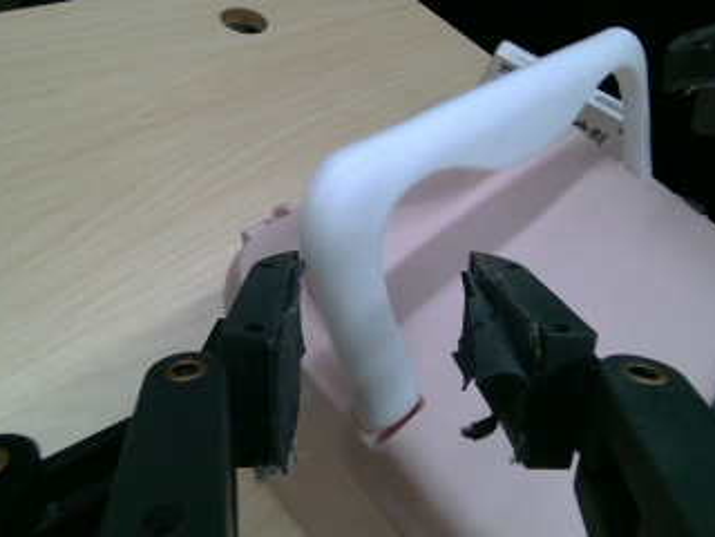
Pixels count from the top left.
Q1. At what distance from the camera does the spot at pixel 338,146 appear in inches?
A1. 17

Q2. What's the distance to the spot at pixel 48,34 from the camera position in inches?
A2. 16

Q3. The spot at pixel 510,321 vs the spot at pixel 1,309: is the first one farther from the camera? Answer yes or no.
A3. no

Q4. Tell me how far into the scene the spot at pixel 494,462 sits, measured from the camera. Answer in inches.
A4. 5

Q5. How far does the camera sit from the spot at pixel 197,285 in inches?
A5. 12

